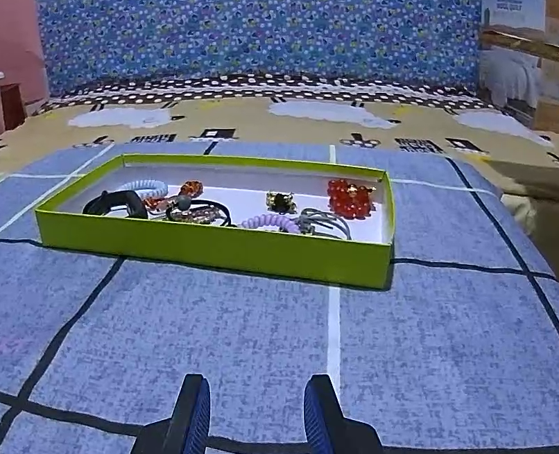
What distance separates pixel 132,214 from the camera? 34.4 centimeters
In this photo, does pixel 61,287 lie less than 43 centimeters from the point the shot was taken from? yes
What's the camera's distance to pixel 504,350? 22.0 centimeters
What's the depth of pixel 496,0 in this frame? 120.4 centimeters
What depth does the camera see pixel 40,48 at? 140.3 centimeters
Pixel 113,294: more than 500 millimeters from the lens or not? no
